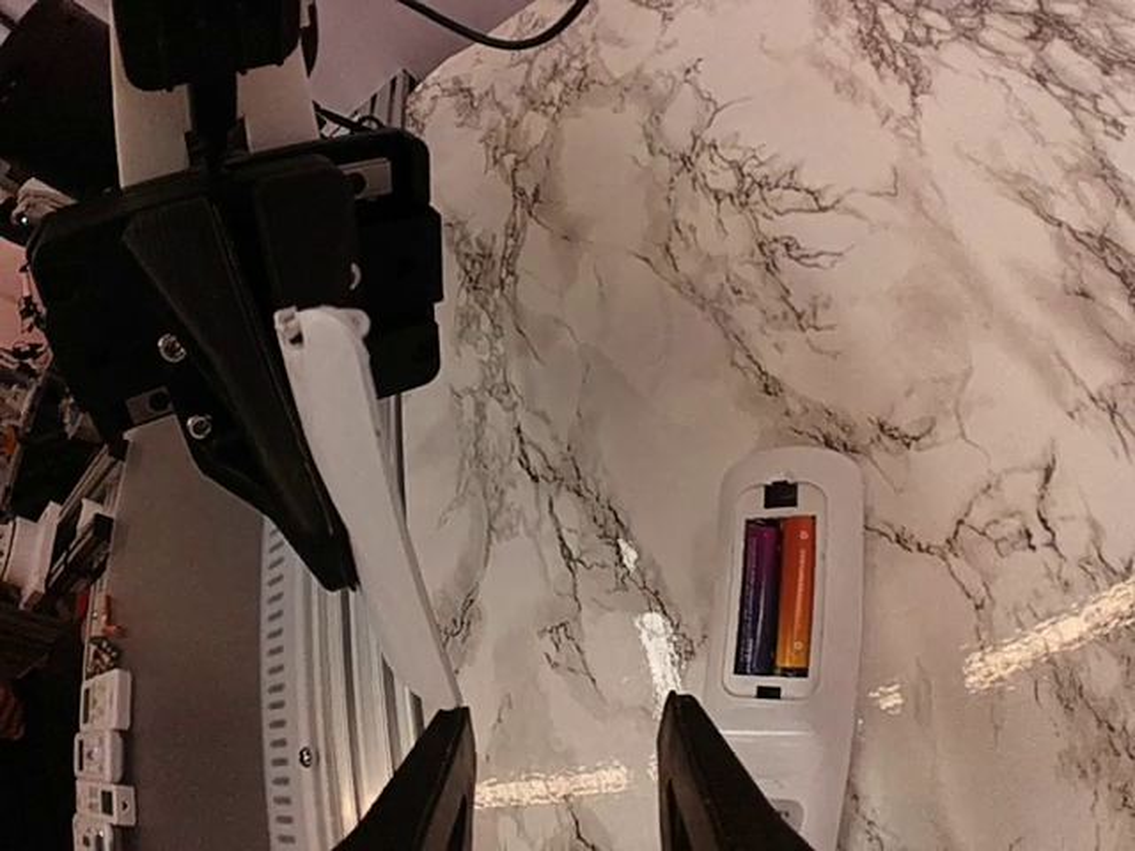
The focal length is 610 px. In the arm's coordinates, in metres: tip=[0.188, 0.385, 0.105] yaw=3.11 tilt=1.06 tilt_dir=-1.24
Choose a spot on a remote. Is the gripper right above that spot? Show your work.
Remote: at (790, 745)
Spot straight below the gripper: (734, 716)
Gap right in the picture ≈ 0.021 m
Gap up in the picture ≈ -0.009 m
Picture right, in the arm's axes = (cos(yaw), sin(yaw)) = (cos(3.11), sin(3.11)) = (-1.000, 0.032)
Picture up, in the arm's axes = (-sin(yaw), cos(yaw)) = (-0.032, -1.000)
Move = gap right * picture right + gap up * picture up = 0.021 * (-1.000, 0.032) + (-0.009) * (-0.032, -1.000) = (-0.021, 0.010) m
New position = tip + move = (0.188, 0.385) + (-0.021, 0.010) = (0.167, 0.395) m
Length of the move = sqrt((-0.021)^2 + 0.010^2) = 0.023 m
Lined up (within 0.02 m)? 0.023 >= 0.02, so no
